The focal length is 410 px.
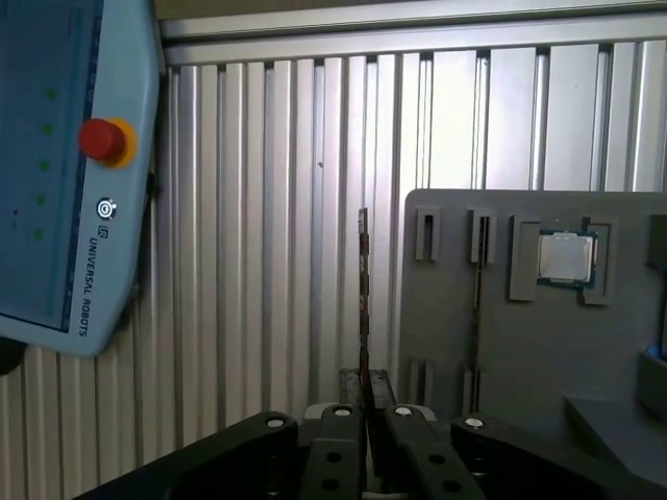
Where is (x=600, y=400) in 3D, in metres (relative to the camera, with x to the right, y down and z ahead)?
(0.184, 0.101, 0.281)

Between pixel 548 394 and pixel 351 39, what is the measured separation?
0.960 ft

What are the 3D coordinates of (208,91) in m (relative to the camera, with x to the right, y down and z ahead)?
(-0.099, -0.130, 0.325)

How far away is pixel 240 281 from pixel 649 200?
0.296 m

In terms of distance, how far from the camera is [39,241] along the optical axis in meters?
0.328

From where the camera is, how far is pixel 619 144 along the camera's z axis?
0.895ft

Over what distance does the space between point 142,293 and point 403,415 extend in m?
0.295

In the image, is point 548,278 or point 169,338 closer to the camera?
point 548,278

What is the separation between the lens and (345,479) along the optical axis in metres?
0.082

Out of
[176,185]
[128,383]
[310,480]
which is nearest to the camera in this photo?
[310,480]

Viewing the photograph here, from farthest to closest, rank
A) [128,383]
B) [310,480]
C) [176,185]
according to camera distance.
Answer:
[128,383]
[176,185]
[310,480]

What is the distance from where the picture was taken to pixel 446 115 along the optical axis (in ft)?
0.961

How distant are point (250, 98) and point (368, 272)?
0.534 feet

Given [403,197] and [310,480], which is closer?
[310,480]

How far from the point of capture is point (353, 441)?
9.9 cm

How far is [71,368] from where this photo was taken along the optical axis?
370 mm

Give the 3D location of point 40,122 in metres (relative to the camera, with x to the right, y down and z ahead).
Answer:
(-0.232, -0.104, 0.321)

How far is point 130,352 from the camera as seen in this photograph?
1.162ft

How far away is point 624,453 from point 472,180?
0.603 feet

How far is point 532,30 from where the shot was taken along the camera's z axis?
0.279 metres

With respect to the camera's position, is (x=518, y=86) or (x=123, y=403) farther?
(x=123, y=403)

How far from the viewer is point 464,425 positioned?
0.106 m

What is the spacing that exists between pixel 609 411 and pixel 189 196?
0.340 metres
